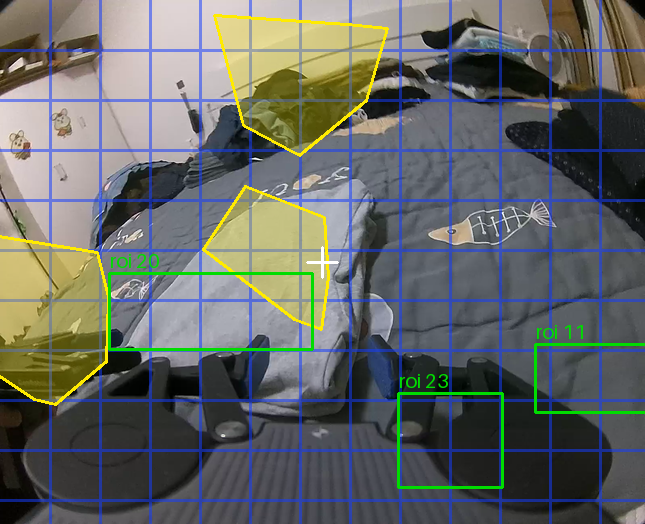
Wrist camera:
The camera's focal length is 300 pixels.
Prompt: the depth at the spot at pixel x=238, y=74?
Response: 159.9 cm

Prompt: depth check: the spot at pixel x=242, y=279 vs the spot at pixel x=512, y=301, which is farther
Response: the spot at pixel x=242, y=279

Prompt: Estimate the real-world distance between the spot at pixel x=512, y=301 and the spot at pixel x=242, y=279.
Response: 24.5 cm

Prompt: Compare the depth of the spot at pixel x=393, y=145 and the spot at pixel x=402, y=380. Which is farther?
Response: the spot at pixel x=393, y=145

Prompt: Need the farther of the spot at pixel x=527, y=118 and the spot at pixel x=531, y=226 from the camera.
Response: the spot at pixel x=527, y=118

